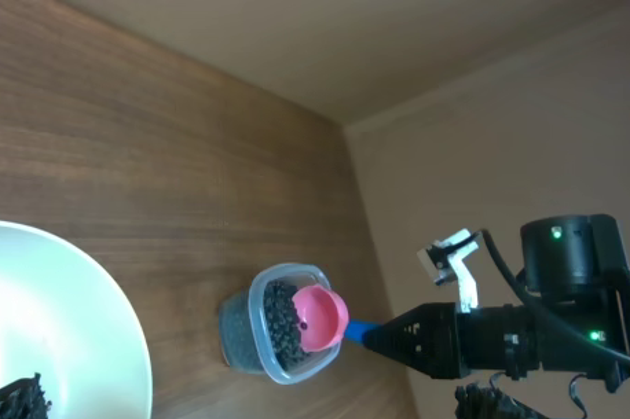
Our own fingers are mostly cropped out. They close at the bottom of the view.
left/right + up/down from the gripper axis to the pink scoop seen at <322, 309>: right 6.4 cm, then down 20.6 cm
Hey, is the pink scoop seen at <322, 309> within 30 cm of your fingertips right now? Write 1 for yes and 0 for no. 0
